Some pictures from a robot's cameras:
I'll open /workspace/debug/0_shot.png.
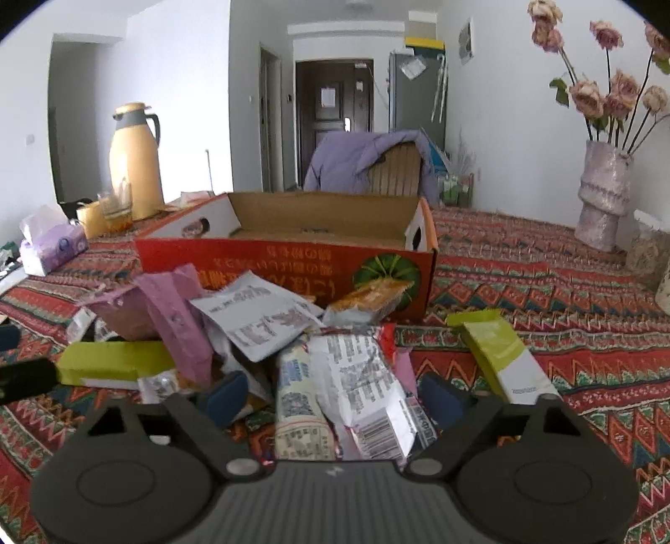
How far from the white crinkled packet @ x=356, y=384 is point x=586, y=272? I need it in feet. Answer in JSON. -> {"answer_ft": 1.6}
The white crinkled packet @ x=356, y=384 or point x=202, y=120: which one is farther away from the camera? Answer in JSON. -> {"answer": "point x=202, y=120"}
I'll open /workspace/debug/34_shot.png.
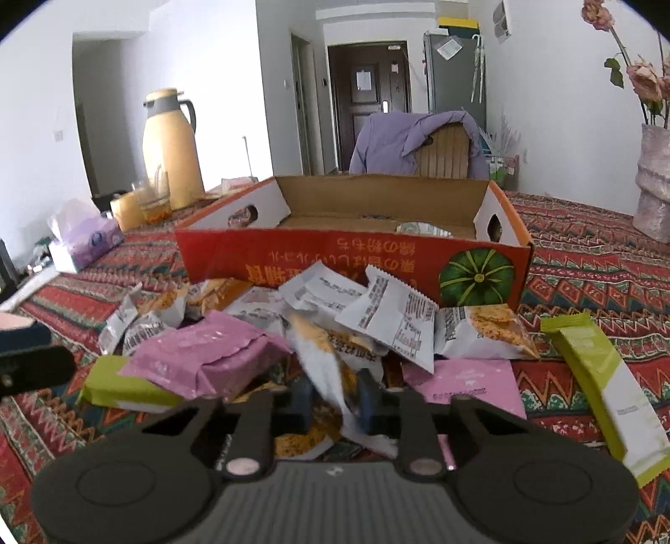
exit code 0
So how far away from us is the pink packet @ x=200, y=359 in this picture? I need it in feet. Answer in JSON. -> {"answer_ft": 0.5}
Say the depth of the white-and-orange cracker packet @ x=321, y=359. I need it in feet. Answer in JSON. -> {"answer_ft": 0.4}
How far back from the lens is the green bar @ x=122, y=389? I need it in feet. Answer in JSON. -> {"answer_ft": 0.6}
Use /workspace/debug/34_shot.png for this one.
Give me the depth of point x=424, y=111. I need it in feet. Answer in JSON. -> {"answer_ft": 12.5}
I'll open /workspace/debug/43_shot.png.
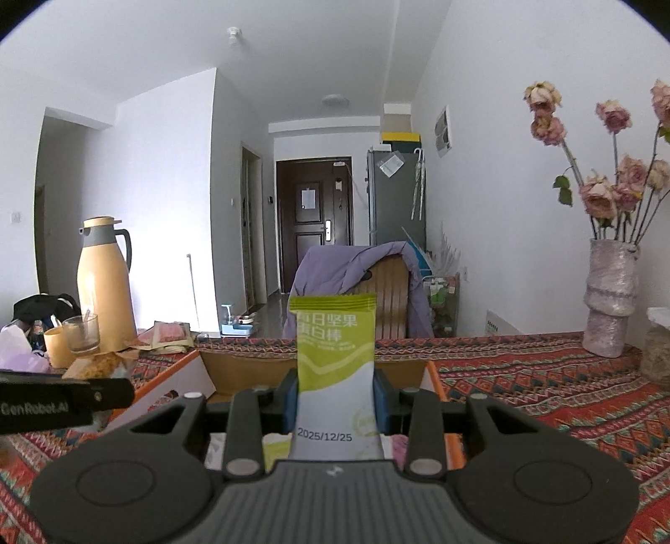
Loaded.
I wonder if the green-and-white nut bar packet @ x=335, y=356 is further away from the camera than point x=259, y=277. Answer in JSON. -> {"answer": false}
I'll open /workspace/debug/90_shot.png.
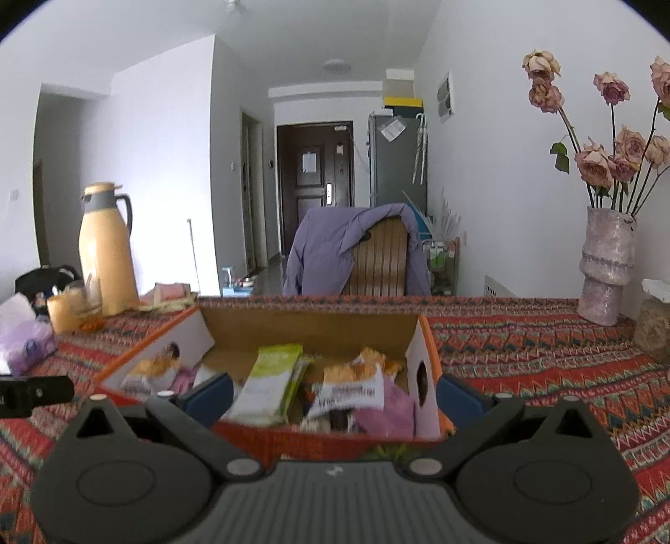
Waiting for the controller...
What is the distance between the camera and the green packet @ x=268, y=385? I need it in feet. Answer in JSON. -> {"answer_ft": 1.0}
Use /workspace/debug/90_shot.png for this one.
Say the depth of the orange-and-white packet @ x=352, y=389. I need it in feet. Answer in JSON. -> {"answer_ft": 0.8}
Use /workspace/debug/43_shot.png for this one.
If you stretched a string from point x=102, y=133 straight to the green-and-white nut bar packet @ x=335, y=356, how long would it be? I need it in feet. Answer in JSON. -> {"answer_ft": 13.1}
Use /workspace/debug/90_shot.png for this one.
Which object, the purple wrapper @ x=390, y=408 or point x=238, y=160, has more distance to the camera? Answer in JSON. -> {"answer": "point x=238, y=160"}
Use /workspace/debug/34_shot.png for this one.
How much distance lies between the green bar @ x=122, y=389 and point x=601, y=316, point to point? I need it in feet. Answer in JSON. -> {"answer_ft": 1.3}
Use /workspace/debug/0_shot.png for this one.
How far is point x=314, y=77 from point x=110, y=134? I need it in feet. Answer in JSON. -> {"answer_ft": 9.9}
